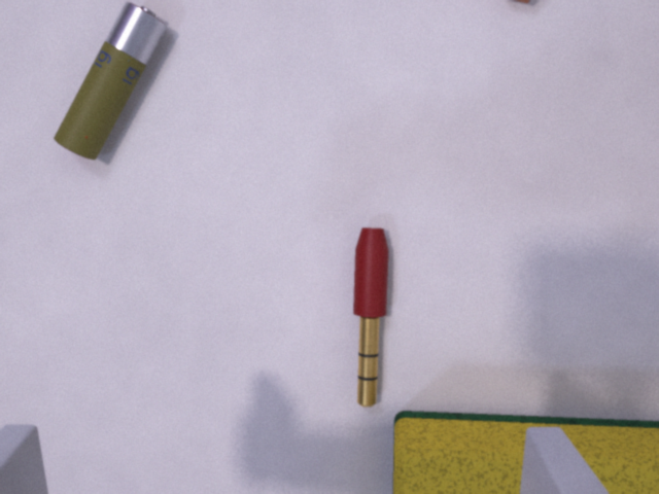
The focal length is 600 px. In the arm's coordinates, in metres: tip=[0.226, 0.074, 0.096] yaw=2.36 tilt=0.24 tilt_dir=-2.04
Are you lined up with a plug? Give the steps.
Plug: pixel (370, 307)
Going straight down, the gripper lands at: (327, 348)
Error right in the picture ≈ 0.014 m
Error up in the picture ≈ 0.017 m
Picture right, in the arm's axes = (cos(yaw), sin(yaw)) = (cos(2.36), sin(2.36)) = (-0.710, 0.704)
Picture up, in the arm's axes = (-sin(yaw), cos(yaw)) = (-0.704, -0.710)
Move = error right × picture right + error up × picture up = 0.014 × (-0.710, 0.704) + 0.017 × (-0.704, -0.710) = (-0.022, -0.002) m
Target = tip + move = (0.226, 0.074) + (-0.022, -0.002) = (0.204, 0.072) m
Length of the move = √((-0.022)² + (-0.002)²) = 0.022 m
Lined up (within 0.02 m)? 0.022 ≥ 0.02, so no
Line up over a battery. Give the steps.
Battery: pixel (110, 80)
Going straight down, the gripper lands at: (327, 348)
Error right in the picture ≈ -0.067 m
Error up in the picture ≈ 0.087 m
Picture right, in the arm's axes = (cos(yaw), sin(yaw)) = (cos(2.36), sin(2.36)) = (-0.710, 0.704)
Picture up, in the arm's axes = (-sin(yaw), cos(yaw)) = (-0.704, -0.710)
Move = error right × picture right + error up × picture up = -0.067 × (-0.710, 0.704) + 0.087 × (-0.704, -0.710) = (-0.014, -0.109) m
Target = tip + move = (0.226, 0.074) + (-0.014, -0.109) = (0.212, -0.035) m
Length of the move = √((-0.014)² + (-0.109)²) = 0.110 m
Lined up before the move (within 0.02 m)? 0.110 ≥ 0.02, so no
